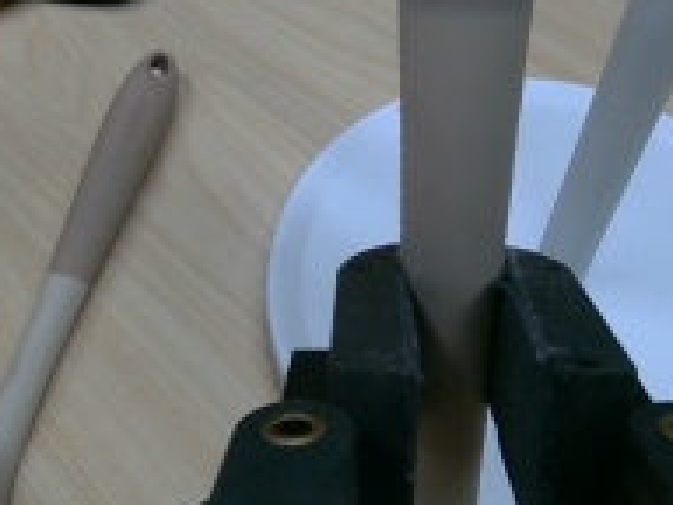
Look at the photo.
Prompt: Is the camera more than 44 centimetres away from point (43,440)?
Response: No.

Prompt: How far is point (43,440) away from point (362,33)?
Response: 22.8 centimetres.

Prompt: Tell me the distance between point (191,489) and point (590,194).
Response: 15.4 centimetres.

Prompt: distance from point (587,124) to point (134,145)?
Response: 17.7 centimetres.

